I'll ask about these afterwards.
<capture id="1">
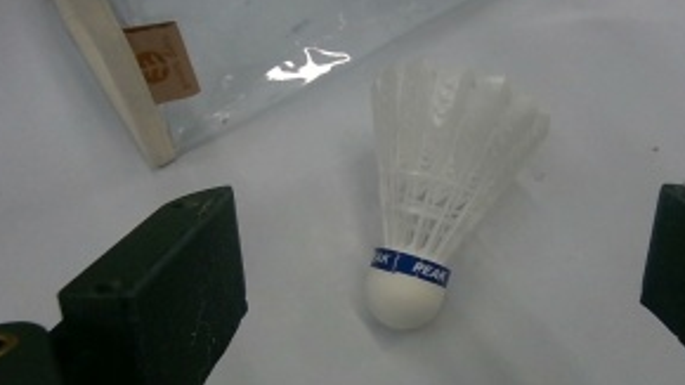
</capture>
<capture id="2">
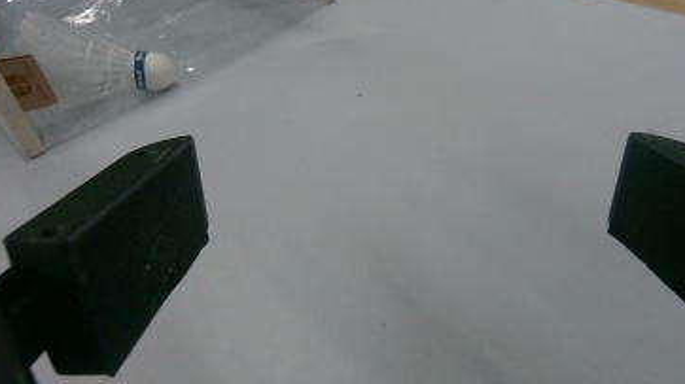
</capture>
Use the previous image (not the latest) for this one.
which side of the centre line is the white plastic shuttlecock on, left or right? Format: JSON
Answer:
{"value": "right"}
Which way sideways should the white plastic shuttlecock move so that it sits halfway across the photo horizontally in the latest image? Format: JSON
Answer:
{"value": "right"}
